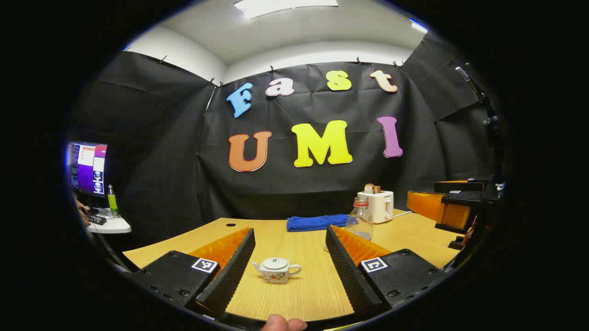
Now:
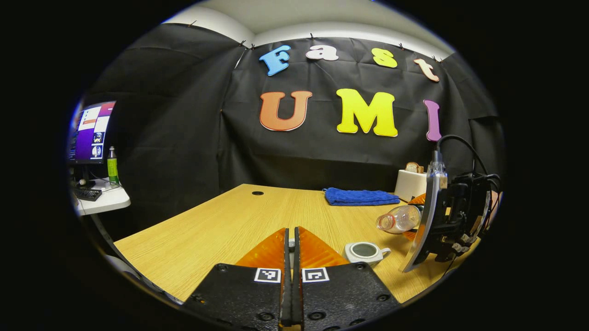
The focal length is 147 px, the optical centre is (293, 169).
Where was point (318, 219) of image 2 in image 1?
[272, 243]
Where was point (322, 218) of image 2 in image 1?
[276, 242]
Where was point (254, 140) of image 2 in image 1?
[226, 180]
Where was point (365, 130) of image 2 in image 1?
[320, 162]
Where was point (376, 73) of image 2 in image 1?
[330, 100]
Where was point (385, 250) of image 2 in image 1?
[294, 267]
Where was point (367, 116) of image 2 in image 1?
[321, 148]
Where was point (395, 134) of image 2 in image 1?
[349, 160]
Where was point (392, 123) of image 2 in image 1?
[345, 150]
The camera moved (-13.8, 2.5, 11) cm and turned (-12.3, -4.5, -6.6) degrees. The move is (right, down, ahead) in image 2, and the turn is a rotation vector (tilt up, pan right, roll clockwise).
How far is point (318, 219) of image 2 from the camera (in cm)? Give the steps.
Match in image 1: (272, 243)
Lens distortion: too large to triangulate
Depth by eye ≈ 39.8 cm
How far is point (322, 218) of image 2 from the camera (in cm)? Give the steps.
Match in image 1: (276, 242)
Lens distortion: too large to triangulate
Depth by eye ≈ 40.3 cm
